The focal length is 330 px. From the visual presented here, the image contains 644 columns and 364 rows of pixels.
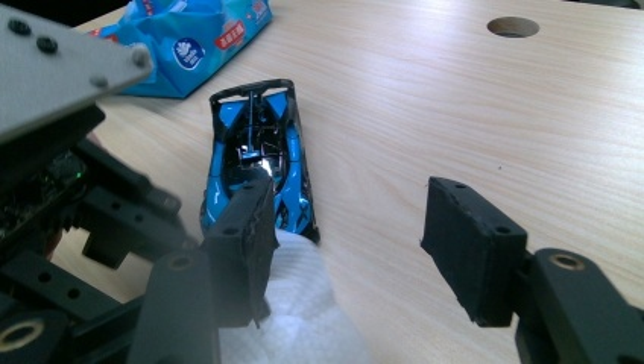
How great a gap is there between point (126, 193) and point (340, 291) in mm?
114

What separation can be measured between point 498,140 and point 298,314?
18.9cm

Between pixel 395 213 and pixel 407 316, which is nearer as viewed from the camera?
pixel 407 316

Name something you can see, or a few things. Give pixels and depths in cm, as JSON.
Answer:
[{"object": "car", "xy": [258, 143], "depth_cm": 22.5}]

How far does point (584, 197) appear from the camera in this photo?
0.645 feet

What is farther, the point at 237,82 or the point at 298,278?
the point at 237,82

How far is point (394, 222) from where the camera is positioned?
0.660ft

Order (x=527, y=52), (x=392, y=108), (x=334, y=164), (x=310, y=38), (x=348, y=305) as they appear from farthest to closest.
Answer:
(x=310, y=38)
(x=527, y=52)
(x=392, y=108)
(x=334, y=164)
(x=348, y=305)

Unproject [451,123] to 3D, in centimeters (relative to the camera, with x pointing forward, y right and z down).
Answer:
(25.4, 10.1, -4.5)

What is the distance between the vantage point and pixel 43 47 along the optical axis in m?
0.101

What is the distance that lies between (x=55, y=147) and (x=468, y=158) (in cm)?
22.6

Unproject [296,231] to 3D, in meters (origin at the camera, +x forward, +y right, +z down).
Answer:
(0.183, -0.014, 0.028)

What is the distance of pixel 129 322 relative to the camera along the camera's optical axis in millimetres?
60

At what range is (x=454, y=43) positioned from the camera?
33.4 cm

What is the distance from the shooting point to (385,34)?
365mm

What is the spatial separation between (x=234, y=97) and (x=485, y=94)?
0.205 m

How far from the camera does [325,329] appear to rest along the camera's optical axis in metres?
0.135

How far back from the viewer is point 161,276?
0.191ft
